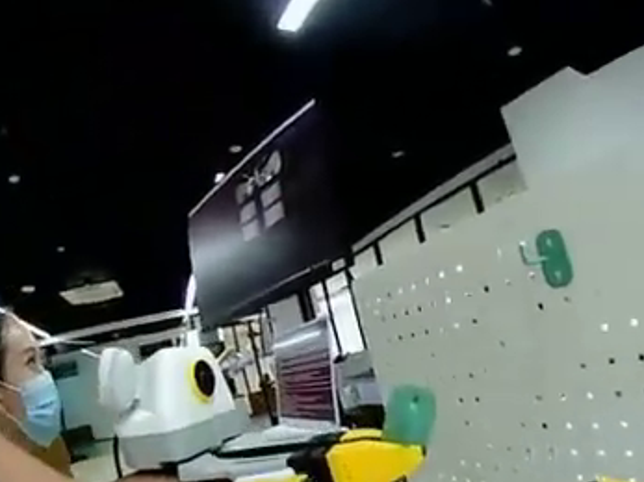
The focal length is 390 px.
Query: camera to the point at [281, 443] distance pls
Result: Approx. 0.210 m.
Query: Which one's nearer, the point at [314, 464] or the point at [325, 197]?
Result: The point at [314, 464].
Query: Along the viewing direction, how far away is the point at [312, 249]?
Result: Approx. 0.737 m.
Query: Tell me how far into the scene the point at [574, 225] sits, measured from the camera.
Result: Approx. 0.237 m.
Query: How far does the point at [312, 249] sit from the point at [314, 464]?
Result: Approx. 0.574 m.
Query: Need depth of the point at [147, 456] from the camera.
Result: Approx. 0.184 m.
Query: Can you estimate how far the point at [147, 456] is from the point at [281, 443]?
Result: Approx. 0.083 m.
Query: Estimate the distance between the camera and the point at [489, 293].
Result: Approx. 0.318 m.
